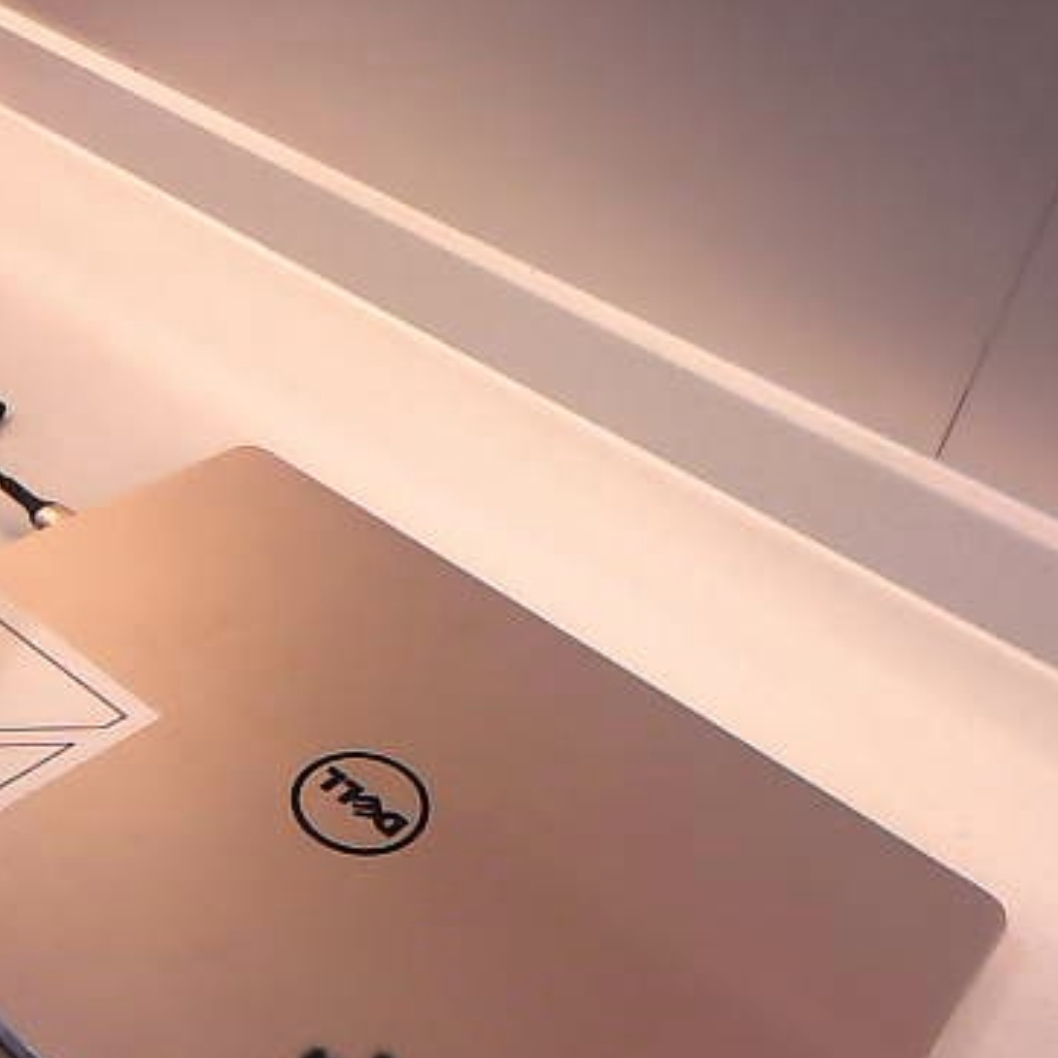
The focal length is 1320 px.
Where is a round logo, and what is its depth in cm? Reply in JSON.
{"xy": [359, 802], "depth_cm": 38.0}
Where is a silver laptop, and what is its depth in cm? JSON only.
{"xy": [217, 788], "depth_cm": 37.4}
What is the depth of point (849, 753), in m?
0.471
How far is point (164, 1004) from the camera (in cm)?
31.8
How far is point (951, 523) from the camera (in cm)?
53.5
